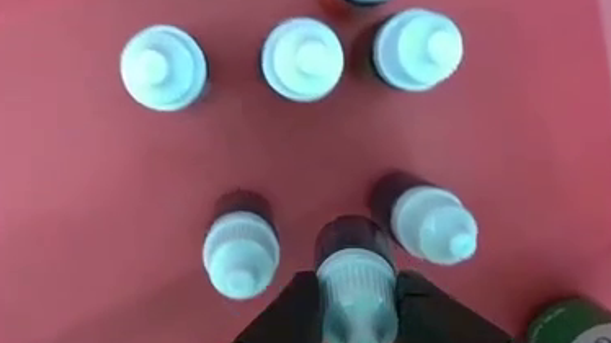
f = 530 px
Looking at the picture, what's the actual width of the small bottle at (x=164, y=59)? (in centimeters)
roughly 1.7 centimeters
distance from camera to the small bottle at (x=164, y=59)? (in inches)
roughly 4.0 inches
